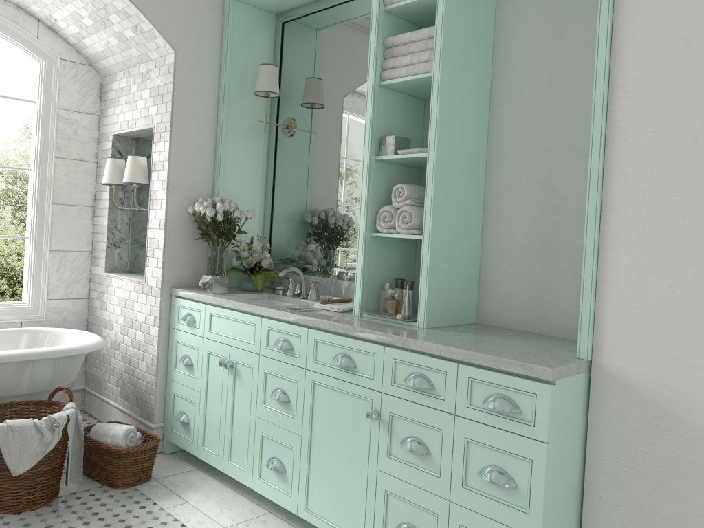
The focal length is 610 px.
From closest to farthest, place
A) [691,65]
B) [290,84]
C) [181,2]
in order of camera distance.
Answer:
1. [691,65]
2. [181,2]
3. [290,84]

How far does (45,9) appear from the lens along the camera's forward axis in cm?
444

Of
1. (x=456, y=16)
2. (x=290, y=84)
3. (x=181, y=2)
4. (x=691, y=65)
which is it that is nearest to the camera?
(x=691, y=65)

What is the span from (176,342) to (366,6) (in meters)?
2.55

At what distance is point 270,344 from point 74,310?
2.36 metres

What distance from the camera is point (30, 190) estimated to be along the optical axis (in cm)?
470

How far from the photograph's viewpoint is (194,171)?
427 centimetres

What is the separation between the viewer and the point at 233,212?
410cm

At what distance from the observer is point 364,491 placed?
2.83 meters

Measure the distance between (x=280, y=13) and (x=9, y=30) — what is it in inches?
78.7

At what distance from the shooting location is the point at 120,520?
10.5ft

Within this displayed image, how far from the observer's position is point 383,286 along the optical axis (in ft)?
11.2

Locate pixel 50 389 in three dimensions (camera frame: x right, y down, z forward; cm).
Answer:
(-192, 96, 388)

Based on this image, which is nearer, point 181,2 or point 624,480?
point 624,480

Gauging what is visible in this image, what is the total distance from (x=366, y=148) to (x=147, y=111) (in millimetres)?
1942

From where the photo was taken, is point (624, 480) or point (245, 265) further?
point (245, 265)

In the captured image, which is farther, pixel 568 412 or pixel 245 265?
pixel 245 265

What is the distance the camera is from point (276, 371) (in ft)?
10.9

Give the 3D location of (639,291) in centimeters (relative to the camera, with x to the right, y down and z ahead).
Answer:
(107, 20, 227)

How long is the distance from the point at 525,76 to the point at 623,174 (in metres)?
0.99

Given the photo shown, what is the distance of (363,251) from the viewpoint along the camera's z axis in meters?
3.28

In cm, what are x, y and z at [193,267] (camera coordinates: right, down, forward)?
(-112, 20, 430)

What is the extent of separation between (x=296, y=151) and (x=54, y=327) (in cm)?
240
